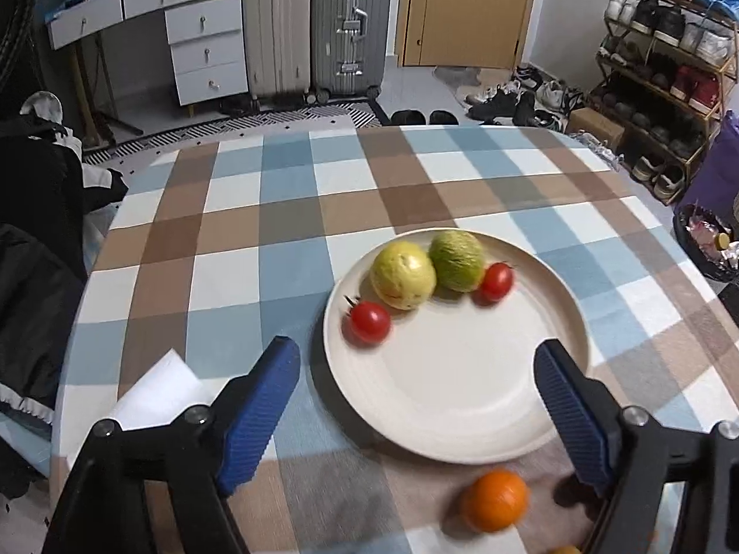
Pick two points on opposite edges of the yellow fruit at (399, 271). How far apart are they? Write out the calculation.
Real size ≈ 4.9 cm
Edges: (379, 252), (428, 300)
Size in pixels = sqrt((428 - 379)^2 + (300 - 252)^2) = 69 px
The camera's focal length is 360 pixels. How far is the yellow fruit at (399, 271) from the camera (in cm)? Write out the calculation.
Distance = focal length * real size / size in pixels = 360 * 4.9 / 69 = 25.6 cm
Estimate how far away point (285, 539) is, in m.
0.149
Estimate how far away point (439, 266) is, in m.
0.274
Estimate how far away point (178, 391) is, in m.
0.171
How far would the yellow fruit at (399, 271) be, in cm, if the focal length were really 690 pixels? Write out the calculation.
Distance = focal length * real size / size in pixels = 690 * 4.9 / 69 = 49.0 cm
